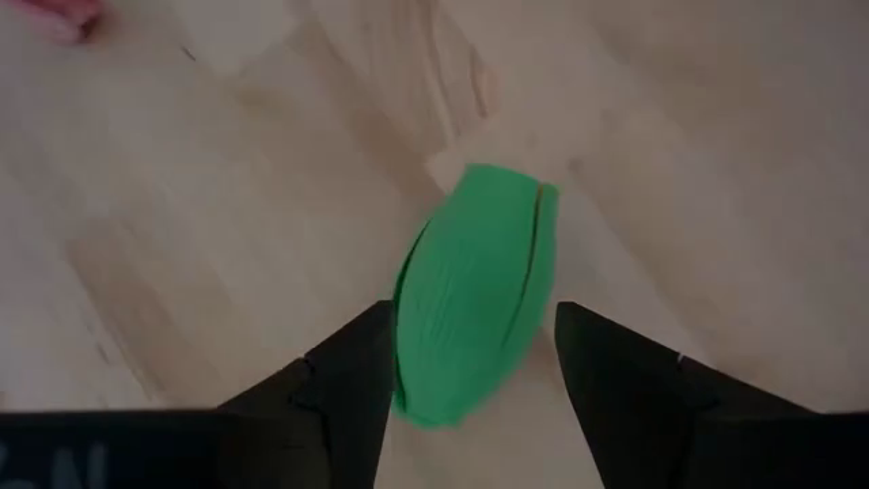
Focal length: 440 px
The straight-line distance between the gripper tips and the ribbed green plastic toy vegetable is 3.1 cm.
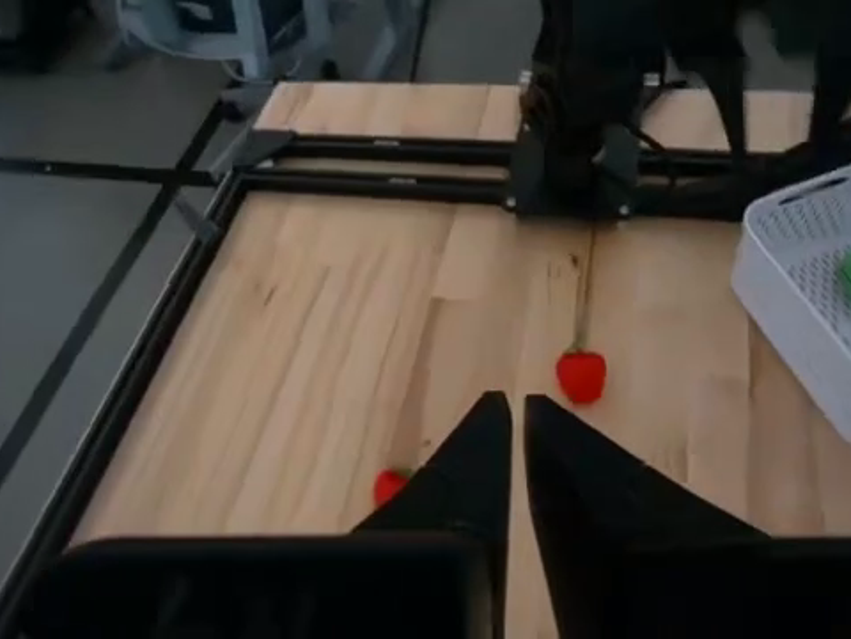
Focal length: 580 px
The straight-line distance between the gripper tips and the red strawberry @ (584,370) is 35.8 cm.
